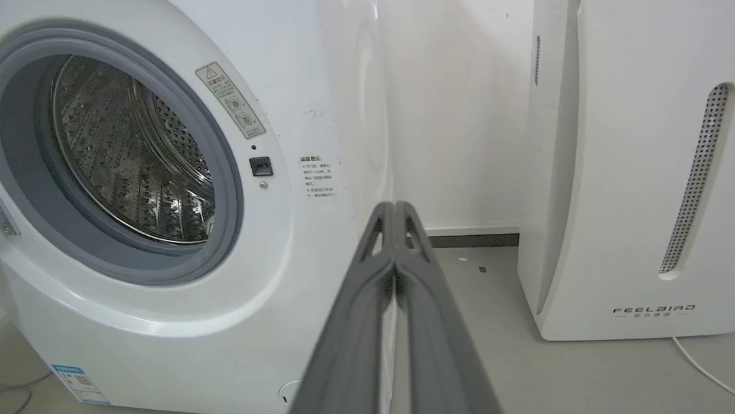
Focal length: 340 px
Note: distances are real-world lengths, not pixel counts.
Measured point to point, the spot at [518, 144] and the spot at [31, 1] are 878 millimeters apart.
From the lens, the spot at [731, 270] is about 505 millimeters away.
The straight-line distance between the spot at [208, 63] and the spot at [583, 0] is 434 millimeters.
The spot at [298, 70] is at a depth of 302 millimeters.
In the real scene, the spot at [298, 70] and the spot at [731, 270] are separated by 739 millimeters, point to point.
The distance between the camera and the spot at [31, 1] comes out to 326 millimeters.
